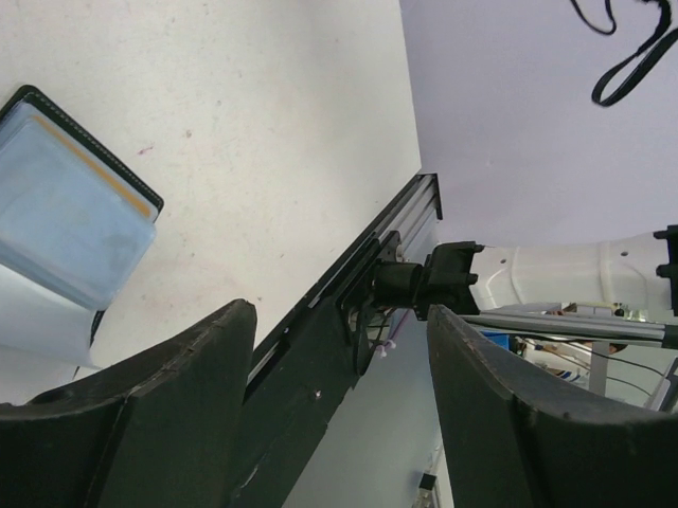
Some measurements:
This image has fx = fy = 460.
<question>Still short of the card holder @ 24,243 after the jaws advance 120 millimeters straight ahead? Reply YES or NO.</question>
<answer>NO</answer>
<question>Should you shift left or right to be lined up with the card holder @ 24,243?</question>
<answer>The answer is left.</answer>
